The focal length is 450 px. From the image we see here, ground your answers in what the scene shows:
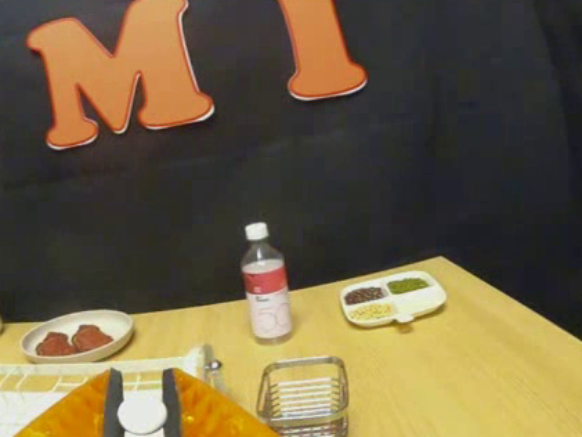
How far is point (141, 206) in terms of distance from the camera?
82.5cm

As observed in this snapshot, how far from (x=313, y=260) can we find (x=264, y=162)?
9.08 inches

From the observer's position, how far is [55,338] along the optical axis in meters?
0.653

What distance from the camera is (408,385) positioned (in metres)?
0.454

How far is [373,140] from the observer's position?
2.741 ft

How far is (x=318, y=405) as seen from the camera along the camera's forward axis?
400 millimetres

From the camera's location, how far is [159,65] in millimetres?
775

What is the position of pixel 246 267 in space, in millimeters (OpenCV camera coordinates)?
(-57, 74, 597)

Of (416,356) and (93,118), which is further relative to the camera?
(93,118)

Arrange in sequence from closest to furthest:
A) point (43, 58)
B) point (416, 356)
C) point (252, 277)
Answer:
point (416, 356), point (252, 277), point (43, 58)

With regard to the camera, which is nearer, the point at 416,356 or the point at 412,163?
the point at 416,356

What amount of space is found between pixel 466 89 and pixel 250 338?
2.168 ft

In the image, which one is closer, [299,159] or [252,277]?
[252,277]

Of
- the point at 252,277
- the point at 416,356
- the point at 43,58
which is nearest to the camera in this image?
the point at 416,356

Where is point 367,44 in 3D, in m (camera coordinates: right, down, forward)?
(0.165, -0.365, 0.802)

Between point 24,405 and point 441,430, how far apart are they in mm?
473

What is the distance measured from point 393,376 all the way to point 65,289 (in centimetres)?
69.2

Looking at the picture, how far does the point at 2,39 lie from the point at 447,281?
39.78 inches

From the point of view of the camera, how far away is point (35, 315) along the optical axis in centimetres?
85.6

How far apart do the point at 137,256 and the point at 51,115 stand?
14.51 inches

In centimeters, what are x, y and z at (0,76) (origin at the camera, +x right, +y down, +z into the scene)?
(-58.4, -34.2, 75.2)

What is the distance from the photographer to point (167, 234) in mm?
837

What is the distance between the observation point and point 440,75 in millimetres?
822
